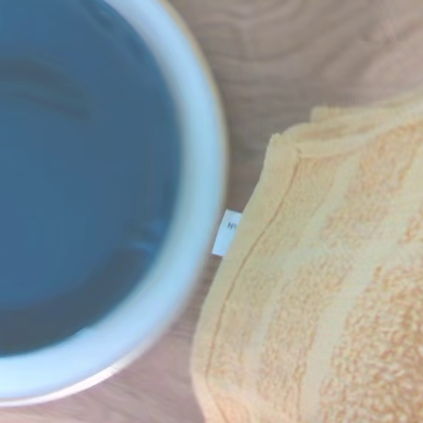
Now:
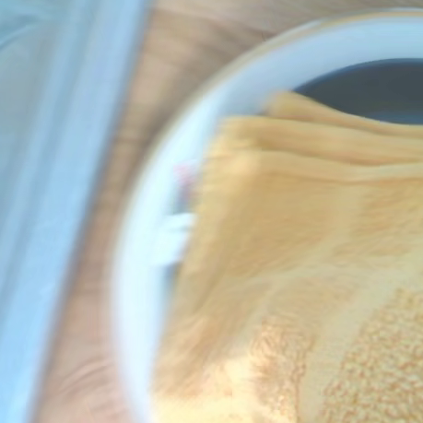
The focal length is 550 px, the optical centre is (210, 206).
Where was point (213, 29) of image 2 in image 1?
out of view
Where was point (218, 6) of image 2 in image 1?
out of view
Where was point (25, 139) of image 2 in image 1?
out of view
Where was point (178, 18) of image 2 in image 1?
out of view
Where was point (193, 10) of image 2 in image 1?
out of view
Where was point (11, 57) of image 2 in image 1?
out of view
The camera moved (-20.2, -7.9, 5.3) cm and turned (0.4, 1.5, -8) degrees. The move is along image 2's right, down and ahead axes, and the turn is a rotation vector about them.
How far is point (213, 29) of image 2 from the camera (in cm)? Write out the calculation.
Same point in image 1: out of view, so can't triangulate
Depth: about 25.9 cm
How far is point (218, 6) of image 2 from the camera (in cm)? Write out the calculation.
Same point in image 1: out of view, so can't triangulate
Depth: about 26.0 cm
